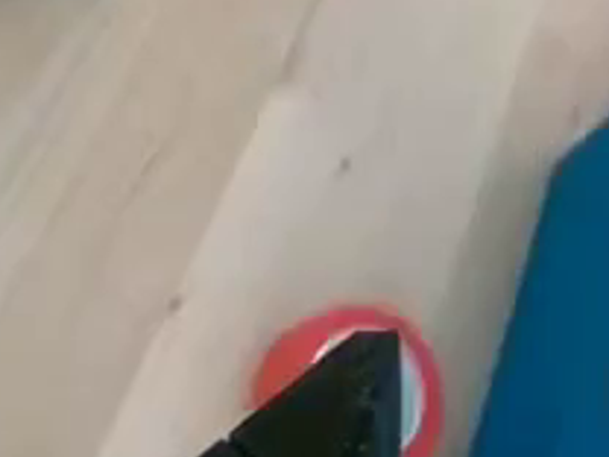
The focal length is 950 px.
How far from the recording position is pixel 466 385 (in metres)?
0.352

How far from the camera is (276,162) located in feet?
1.144

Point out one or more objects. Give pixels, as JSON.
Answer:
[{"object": "red roll", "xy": [291, 355]}]

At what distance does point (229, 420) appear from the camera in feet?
1.040

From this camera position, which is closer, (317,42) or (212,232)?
(212,232)

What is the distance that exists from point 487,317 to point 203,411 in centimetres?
11.6

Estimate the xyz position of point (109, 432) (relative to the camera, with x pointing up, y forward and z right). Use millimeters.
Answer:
(-62, 302, -58)

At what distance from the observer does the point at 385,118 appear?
371mm

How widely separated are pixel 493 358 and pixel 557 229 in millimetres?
55

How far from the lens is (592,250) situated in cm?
32.2

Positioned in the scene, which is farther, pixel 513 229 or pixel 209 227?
pixel 513 229

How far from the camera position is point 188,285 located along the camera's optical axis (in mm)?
324

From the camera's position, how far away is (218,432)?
1.030 feet

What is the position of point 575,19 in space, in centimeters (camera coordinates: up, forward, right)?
(9.7, 42.5, 12.6)

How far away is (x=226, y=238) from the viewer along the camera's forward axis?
33.3cm

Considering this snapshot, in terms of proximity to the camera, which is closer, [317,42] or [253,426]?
[253,426]

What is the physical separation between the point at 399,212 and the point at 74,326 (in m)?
0.125

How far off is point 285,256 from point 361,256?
0.097 feet
